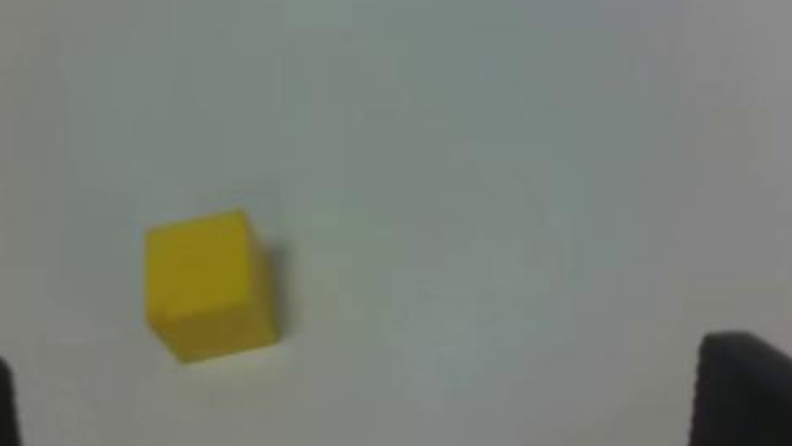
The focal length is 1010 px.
Tell me how far the end effector's fingertips are from the yellow block located at x=206, y=266.
26.8 cm
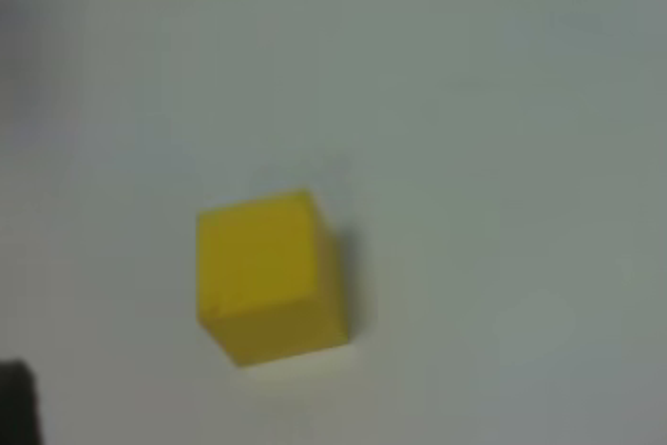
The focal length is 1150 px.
Tell me how far the end effector's fingertips are from the yellow block located at x=270, y=299.
25.9 cm
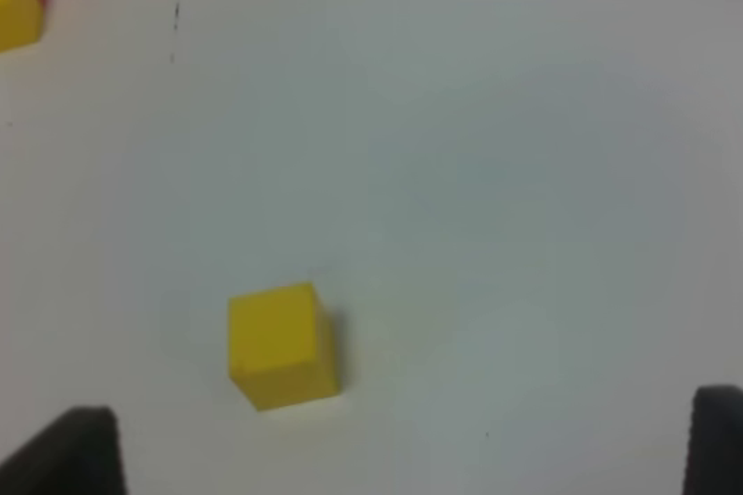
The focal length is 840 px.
Tell me how far the end effector's fingertips are from the yellow block located at x=282, y=366.
25.9 cm
